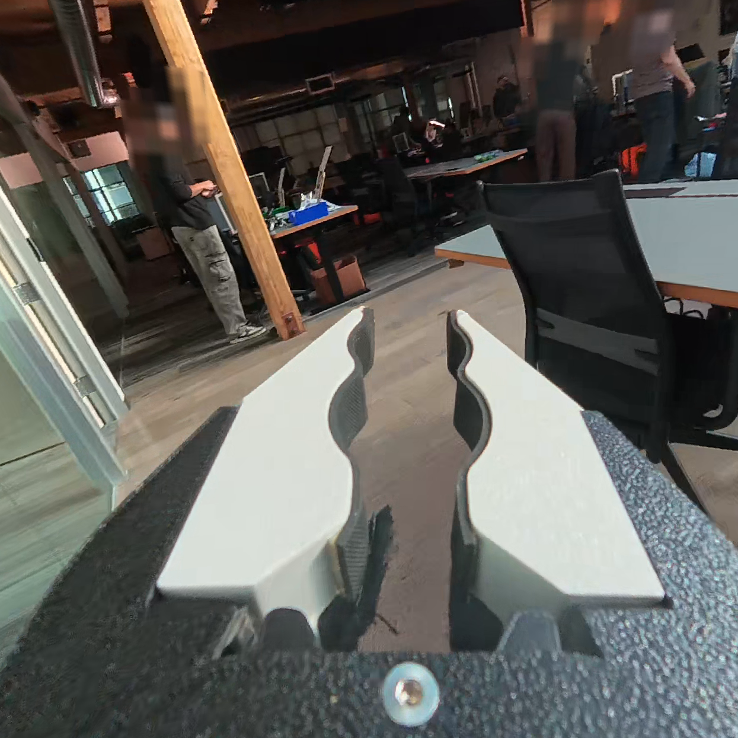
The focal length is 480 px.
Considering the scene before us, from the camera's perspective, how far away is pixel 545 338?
4.386ft

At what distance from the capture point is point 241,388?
3131 mm

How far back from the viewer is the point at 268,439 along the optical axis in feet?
0.293

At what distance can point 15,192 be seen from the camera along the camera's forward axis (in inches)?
140.00

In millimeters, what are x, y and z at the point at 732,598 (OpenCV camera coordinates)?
(48, 30, 59)

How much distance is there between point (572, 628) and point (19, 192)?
463.6 cm

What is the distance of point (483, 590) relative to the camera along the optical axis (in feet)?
0.236

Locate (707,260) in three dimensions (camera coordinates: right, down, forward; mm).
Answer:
(711, -226, 945)

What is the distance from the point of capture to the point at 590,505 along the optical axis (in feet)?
0.239

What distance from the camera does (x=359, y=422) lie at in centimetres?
10.9

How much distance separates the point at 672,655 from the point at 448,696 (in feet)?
0.092

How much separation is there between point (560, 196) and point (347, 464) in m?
0.999

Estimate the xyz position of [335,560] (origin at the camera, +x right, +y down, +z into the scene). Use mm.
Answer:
(-5, 28, 71)

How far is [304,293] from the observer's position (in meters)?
4.659

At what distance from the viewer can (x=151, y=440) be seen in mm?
2831
